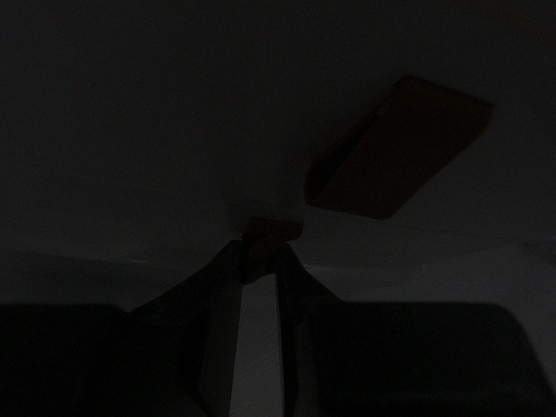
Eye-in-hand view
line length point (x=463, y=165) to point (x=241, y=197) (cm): 6.2
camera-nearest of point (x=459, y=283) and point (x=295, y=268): point (x=295, y=268)
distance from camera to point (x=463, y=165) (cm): 8.5
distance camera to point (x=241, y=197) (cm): 10.6
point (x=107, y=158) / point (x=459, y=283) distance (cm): 34.5
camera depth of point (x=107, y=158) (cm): 8.5
